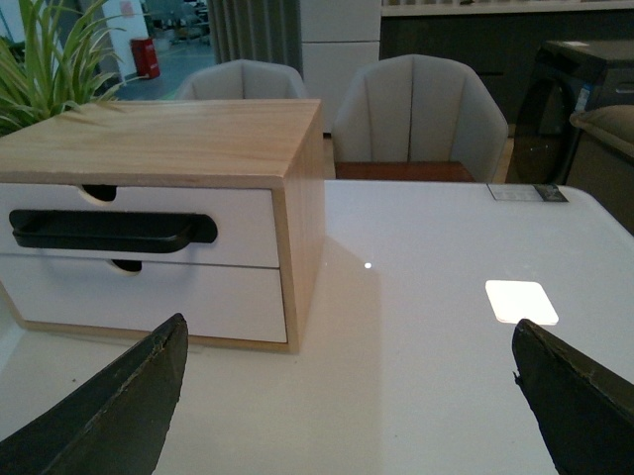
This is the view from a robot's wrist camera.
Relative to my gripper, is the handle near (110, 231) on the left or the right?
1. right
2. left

2

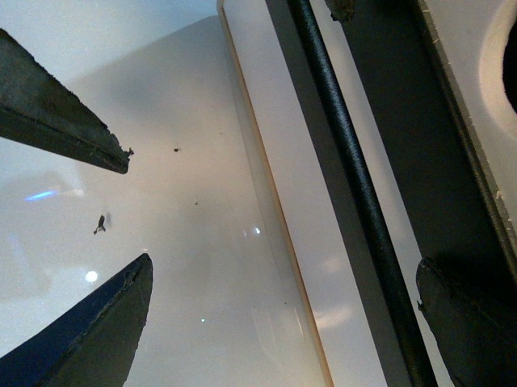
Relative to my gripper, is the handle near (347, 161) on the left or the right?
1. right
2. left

1

